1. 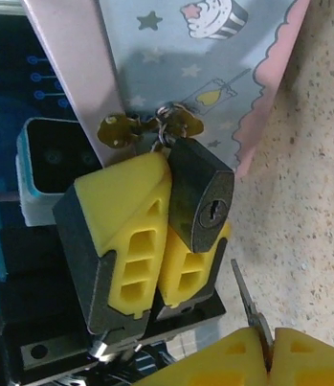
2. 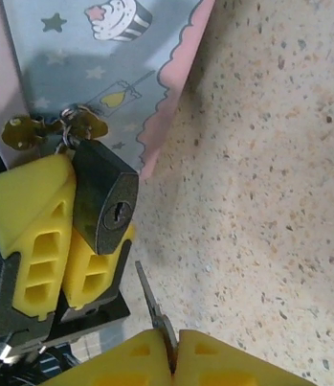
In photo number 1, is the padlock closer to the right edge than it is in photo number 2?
Yes.
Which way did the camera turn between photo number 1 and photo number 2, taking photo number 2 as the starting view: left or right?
Left.
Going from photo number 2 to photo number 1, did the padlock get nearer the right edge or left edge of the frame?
Right edge.
